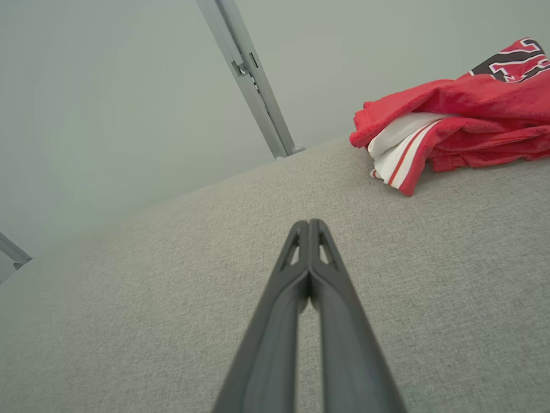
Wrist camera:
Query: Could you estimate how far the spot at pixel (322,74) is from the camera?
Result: 67.5 centimeters.
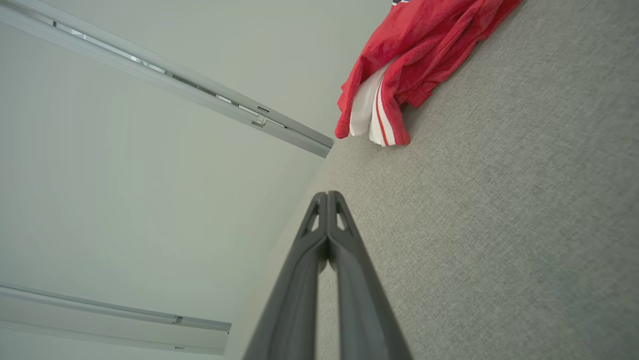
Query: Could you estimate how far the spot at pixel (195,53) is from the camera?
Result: 62.2 centimeters.
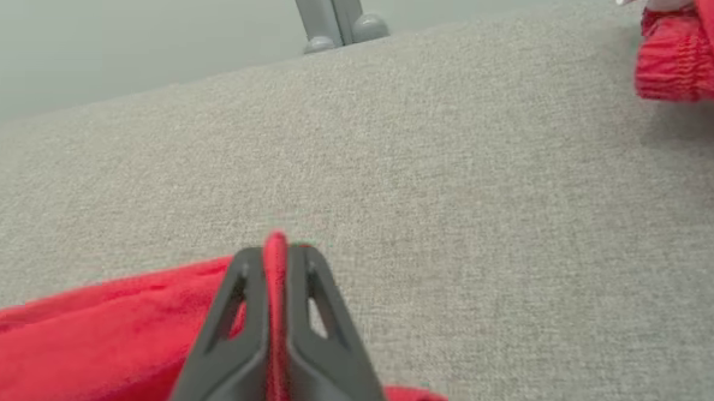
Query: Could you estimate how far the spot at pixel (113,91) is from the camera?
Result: 73.5 centimeters.
